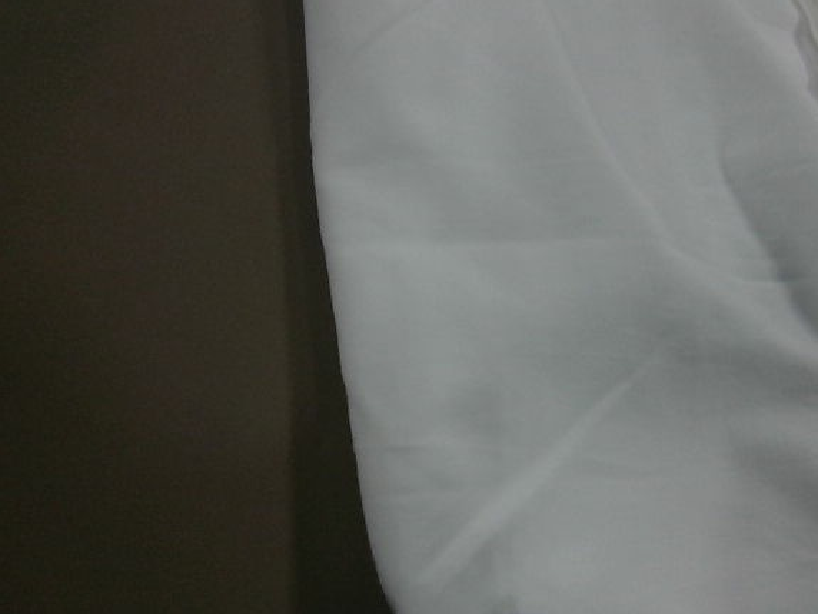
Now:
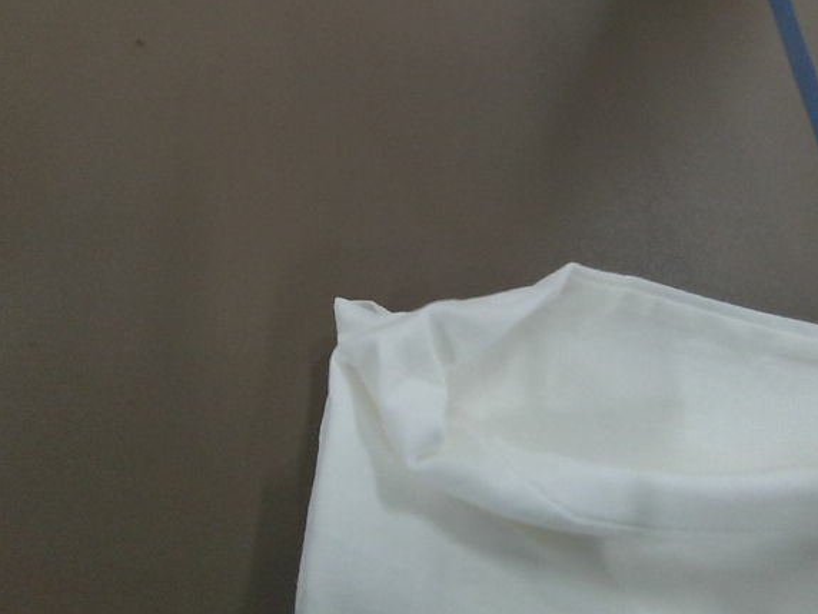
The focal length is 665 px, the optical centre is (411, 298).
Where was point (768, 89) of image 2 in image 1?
out of view
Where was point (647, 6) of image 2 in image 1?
out of view
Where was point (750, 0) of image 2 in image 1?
out of view
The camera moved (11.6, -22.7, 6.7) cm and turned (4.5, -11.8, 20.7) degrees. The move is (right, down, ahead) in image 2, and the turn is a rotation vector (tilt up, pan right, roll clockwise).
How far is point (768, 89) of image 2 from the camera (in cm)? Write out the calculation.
Match in image 1: out of view, so can't triangulate
Estimated depth ≈ 27.2 cm
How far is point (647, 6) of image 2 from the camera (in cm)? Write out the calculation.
Match in image 1: out of view, so can't triangulate
Estimated depth ≈ 29.1 cm
